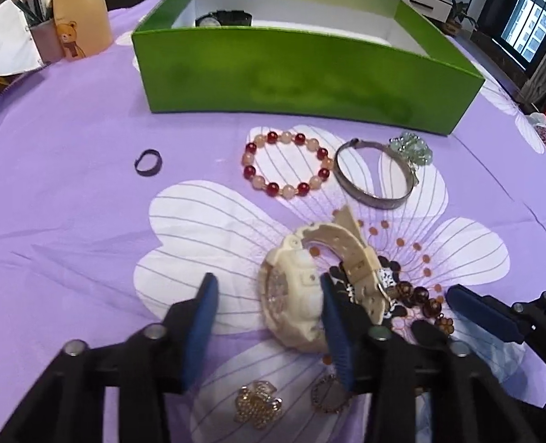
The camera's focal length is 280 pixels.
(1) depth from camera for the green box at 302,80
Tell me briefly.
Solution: Close to 0.180 meters.
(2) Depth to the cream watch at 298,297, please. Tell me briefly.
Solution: The cream watch at 298,297 sits about 0.105 meters away.
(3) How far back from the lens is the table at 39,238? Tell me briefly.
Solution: 0.138 meters or so.
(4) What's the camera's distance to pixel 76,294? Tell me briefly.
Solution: Estimated at 0.128 meters.
